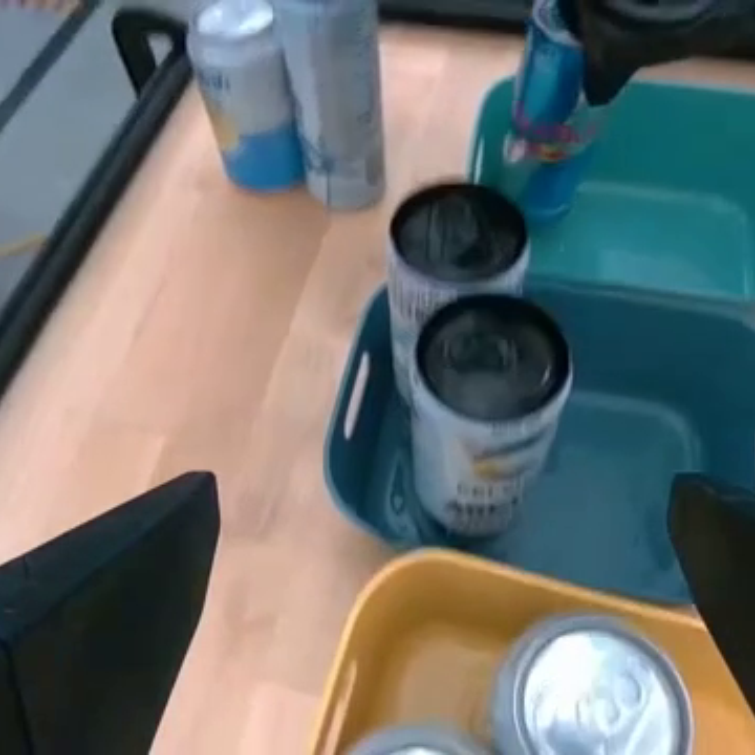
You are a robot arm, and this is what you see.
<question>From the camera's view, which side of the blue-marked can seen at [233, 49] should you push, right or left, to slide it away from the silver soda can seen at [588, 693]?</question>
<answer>right</answer>
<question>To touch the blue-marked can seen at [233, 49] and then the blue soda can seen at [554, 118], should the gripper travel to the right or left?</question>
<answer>right</answer>
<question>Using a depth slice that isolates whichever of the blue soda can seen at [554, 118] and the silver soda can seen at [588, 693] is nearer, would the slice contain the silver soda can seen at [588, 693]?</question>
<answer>yes</answer>
